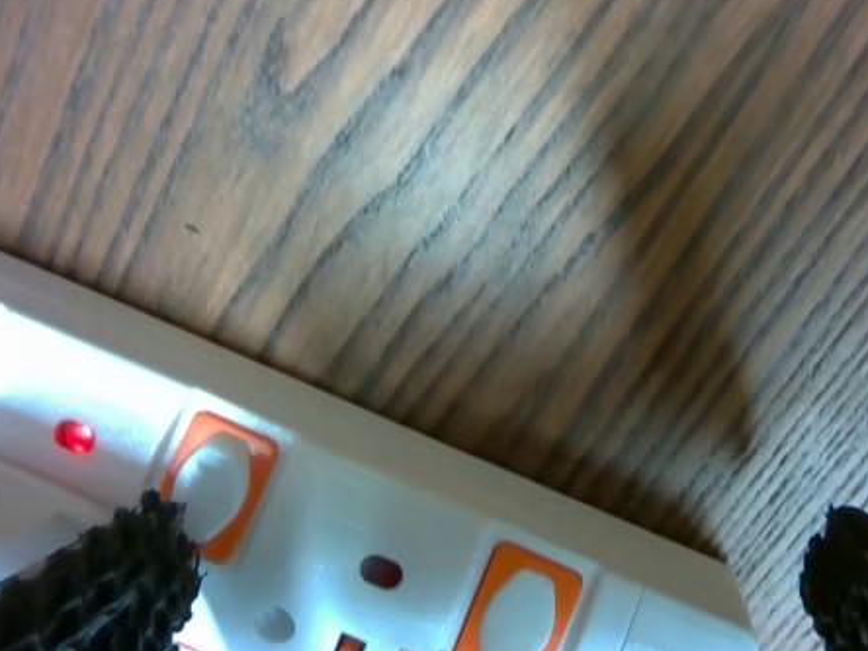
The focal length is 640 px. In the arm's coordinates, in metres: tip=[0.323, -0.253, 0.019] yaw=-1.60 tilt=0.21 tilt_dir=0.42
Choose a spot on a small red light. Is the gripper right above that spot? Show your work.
Small red light: pixel (73, 434)
Spot straight below the gripper: (521, 488)
Offset right in the image ≈ -0.072 m
Offset up in the image ≈ 0.010 m
Image right, in the arm's axes = (cos(yaw), sin(yaw)) = (cos(-1.60), sin(-1.60)) = (-0.029, -1.000)
Image up, in the arm's axes = (-sin(yaw), cos(yaw)) = (1.000, -0.029)
Move = offset right * image right + offset up * image up = -0.072 * (-0.029, -1.000) + 0.010 * (1.000, -0.029) = (0.012, 0.072) m
Goal = tip + move = (0.323, -0.253) + (0.012, 0.072) = (0.335, -0.181) m
Length of the move = sqrt(0.012^2 + 0.072^2) = 0.073 m
Lined up (within 0.02 m)? 0.073 >= 0.02, so no
